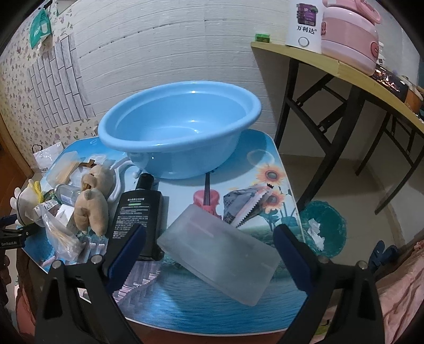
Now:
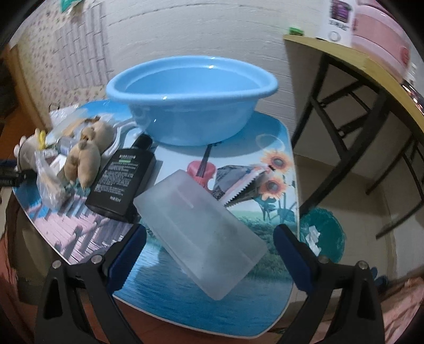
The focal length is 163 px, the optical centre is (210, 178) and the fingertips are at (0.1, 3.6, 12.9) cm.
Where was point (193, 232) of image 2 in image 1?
[219, 257]
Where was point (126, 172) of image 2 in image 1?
[140, 215]
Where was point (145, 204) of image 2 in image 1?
[169, 242]
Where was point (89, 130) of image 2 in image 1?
[90, 177]
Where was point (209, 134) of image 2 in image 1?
[206, 164]
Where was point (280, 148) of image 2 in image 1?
[271, 160]
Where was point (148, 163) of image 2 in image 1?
[157, 202]
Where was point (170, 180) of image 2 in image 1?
[184, 215]
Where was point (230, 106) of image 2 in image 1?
[224, 139]
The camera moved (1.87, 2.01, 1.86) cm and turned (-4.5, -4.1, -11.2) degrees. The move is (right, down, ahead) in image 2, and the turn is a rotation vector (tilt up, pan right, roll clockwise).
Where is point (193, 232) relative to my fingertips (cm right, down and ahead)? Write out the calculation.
In image 1: (219, 257)
Lens distortion: small
Without the rotation = (219, 257) rotated by (4.5, 4.1, 11.2) degrees = (216, 243)
Shift in x = 216 - 193 = 23 px
Pixels from centre = 216 - 210 = 6 px
Depth = (focal length * move right - pixels from centre * move ahead) / shift = (163 * 1.87 - 6 * 1.86) / 23 = (304.81 - 11.16) / 23 = 293.65 / 23 = 12.8 cm
Right of the camera: about -1.4 cm
Down from the camera: about 4.4 cm
From the fingertips = (right, down, depth) - fingertips = (-1.4, 4.4, 12.8) - (0.1, 3.6, 12.9) = (-1.5, 0.8, -0.1) cm
Between the fingers? yes
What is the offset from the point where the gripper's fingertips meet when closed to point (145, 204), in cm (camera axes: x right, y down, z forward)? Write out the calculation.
In image 1: (169, 242)
Lens distortion: small
Without the rotation = (169, 242) rotated by (4.5, 4.1, 11.2) degrees = (172, 219)
Shift in x = 172 - 145 = 27 px
Pixels from centre = 172 - 210 = -38 px
Depth = (focal length * move right - pixels from centre * move ahead) / shift = (163 * 1.87 - (-38) * 1.86) / 27 = (304.81 - (-70.68)) / 27 = 375.49 / 27 = 13.9 cm
Right of the camera: about -5.9 cm
Down from the camera: about 2.4 cm
From the fingertips = (right, down, depth) - fingertips = (-5.9, 2.4, 13.9) - (0.1, 3.6, 12.9) = (-6.0, -1.2, 1.0) cm
Between the fingers? no
